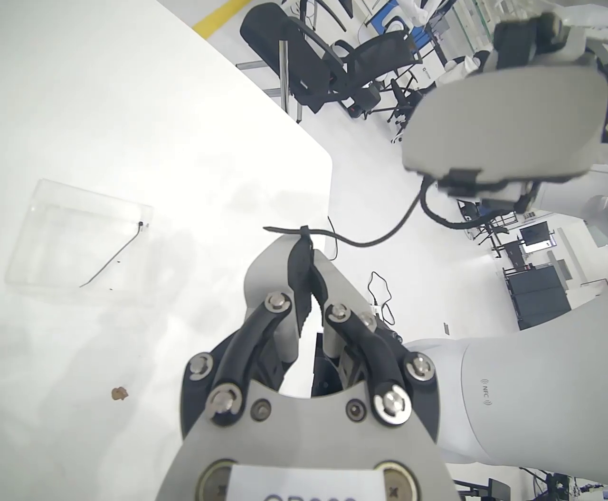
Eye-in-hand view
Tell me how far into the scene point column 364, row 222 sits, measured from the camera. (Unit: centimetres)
210.6 cm
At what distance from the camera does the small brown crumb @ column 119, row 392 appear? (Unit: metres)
0.196 m
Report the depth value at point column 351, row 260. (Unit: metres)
1.821 m
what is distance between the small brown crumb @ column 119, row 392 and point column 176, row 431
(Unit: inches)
2.7 in
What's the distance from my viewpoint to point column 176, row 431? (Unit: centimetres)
21.4 cm
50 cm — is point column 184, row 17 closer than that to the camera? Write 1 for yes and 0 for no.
0
